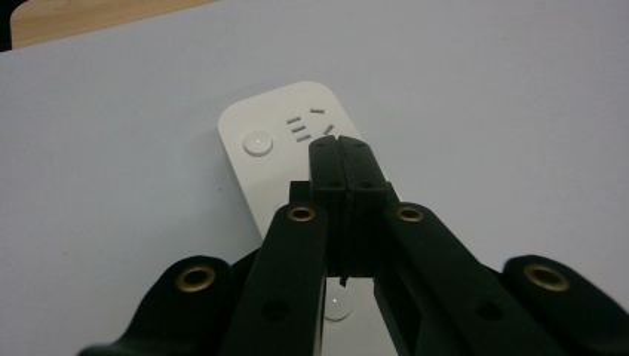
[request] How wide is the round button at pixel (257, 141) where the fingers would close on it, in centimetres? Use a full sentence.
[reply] The round button at pixel (257, 141) is roughly 1.5 centimetres across.
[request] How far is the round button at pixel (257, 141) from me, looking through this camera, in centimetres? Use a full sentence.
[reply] The distance between the lens and the round button at pixel (257, 141) is 16.6 centimetres.
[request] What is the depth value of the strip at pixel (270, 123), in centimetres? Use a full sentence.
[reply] The depth of the strip at pixel (270, 123) is 17.5 centimetres.
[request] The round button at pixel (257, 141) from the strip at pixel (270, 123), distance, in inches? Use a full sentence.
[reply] The Euclidean distance from the round button at pixel (257, 141) to the strip at pixel (270, 123) measures 0.6 inches.
